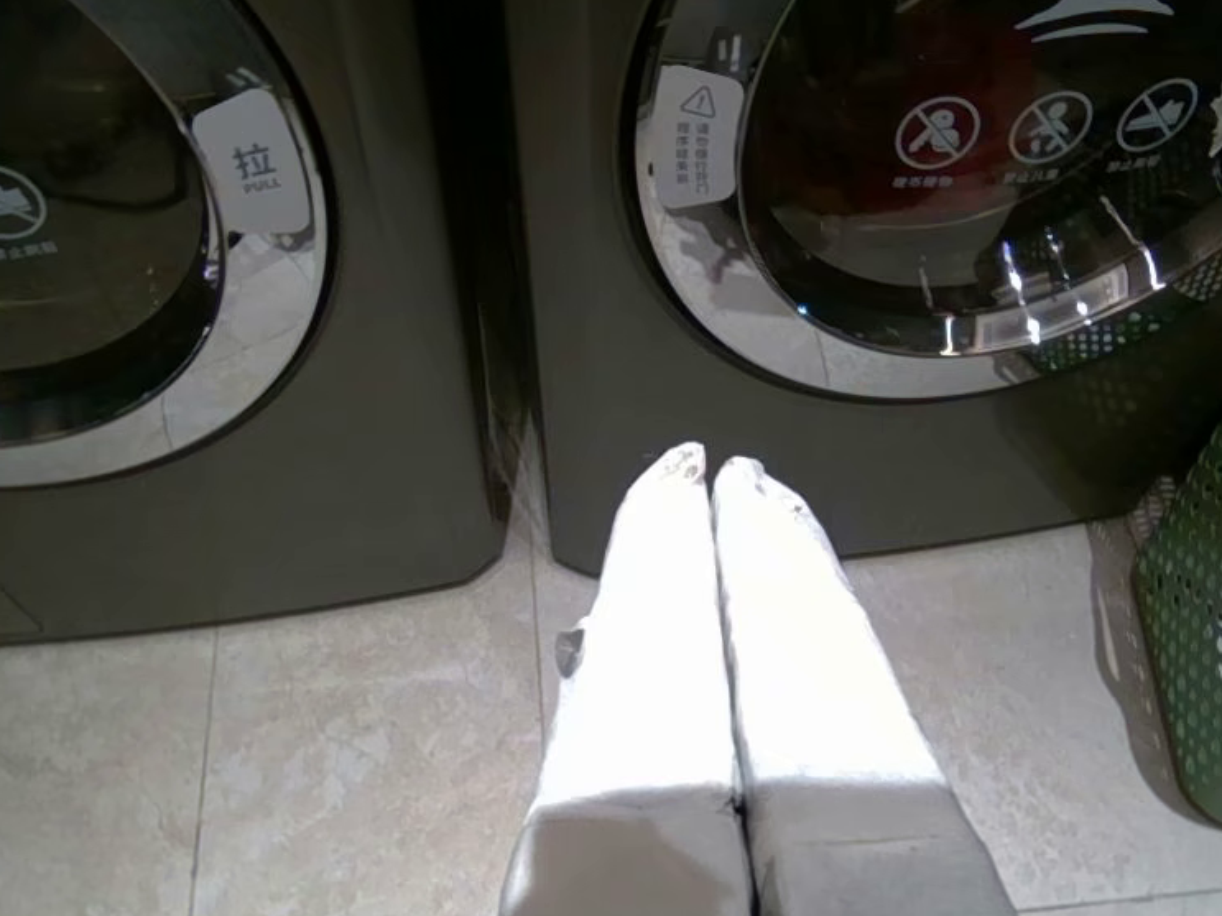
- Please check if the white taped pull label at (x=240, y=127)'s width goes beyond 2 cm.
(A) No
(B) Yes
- (B) Yes
